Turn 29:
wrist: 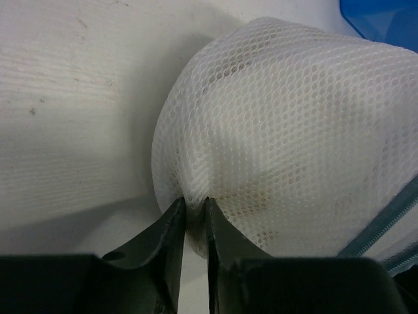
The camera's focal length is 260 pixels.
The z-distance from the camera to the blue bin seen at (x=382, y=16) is 36.0 cm.
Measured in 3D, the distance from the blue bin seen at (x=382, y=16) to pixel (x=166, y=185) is 40.8 cm.
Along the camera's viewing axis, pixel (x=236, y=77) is 13.4 cm out.
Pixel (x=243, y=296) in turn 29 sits 3.3 cm from the camera.
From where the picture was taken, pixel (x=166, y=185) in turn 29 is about 14.7 cm away.
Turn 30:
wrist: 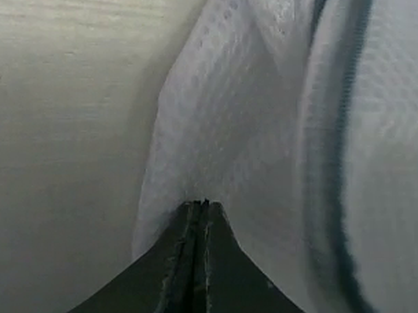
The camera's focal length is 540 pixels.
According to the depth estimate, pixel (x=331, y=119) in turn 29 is 13.0 cm from the camera.
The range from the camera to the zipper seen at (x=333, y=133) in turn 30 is 16.2 cm.
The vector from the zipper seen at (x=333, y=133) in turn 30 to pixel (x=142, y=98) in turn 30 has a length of 6.0 cm.
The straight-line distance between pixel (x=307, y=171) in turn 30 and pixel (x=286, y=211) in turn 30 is 1.5 cm.
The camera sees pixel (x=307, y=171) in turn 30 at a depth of 16.1 cm.
